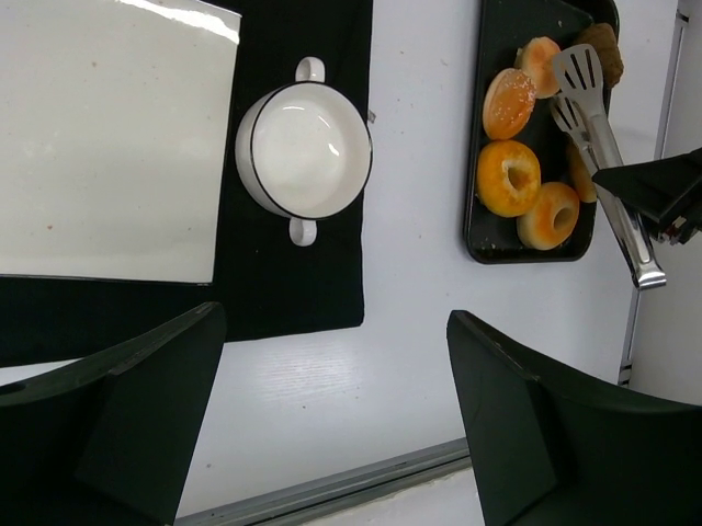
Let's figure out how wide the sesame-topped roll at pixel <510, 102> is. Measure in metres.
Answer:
Best guess: 0.053m.
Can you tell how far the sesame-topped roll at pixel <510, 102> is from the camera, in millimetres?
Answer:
454mm from the camera.
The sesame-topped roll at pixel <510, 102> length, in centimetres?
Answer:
Looks like 7.7cm.
